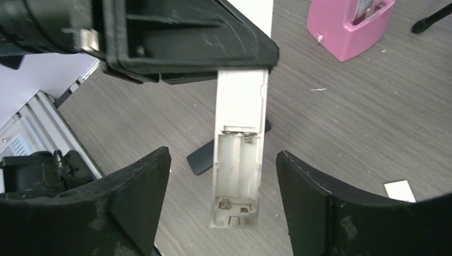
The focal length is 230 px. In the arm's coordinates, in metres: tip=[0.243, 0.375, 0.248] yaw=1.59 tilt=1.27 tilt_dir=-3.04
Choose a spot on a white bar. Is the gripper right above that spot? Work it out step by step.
White bar: pixel (242, 85)
Spot straight below the gripper: (222, 154)
Gap right in the picture ≈ 0.020 m
Gap up in the picture ≈ 0.035 m
Picture right, in the arm's axes = (cos(yaw), sin(yaw)) = (cos(1.59), sin(1.59)) = (-0.019, 1.000)
Picture up, in the arm's axes = (-sin(yaw), cos(yaw)) = (-1.000, -0.019)
Move = gap right × picture right + gap up × picture up = 0.020 × (-0.019, 1.000) + 0.035 × (-1.000, -0.019) = (-0.035, 0.019) m
Target = tip + move = (0.243, 0.375) + (-0.035, 0.019) = (0.208, 0.394) m
Distance to move = √((-0.035)² + 0.019²) = 0.040 m
Lined up (within 0.02 m)? 0.040 ≥ 0.02, so no
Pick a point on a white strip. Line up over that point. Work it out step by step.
White strip: pixel (399, 192)
Spot straight below the gripper: (222, 154)
Gap right in the picture ≈ 0.184 m
Gap up in the picture ≈ -0.005 m
Picture right, in the arm's axes = (cos(yaw), sin(yaw)) = (cos(1.59), sin(1.59)) = (-0.019, 1.000)
Picture up, in the arm's axes = (-sin(yaw), cos(yaw)) = (-1.000, -0.019)
Move = gap right × picture right + gap up × picture up = 0.184 × (-0.019, 1.000) + (-0.005) × (-1.000, -0.019) = (0.002, 0.184) m
Target = tip + move = (0.243, 0.375) + (0.002, 0.184) = (0.245, 0.559) m
Distance to move = √(0.002² + 0.184²) = 0.184 m
Already lined up (within 0.02 m)? 0.184 ≥ 0.02, so no
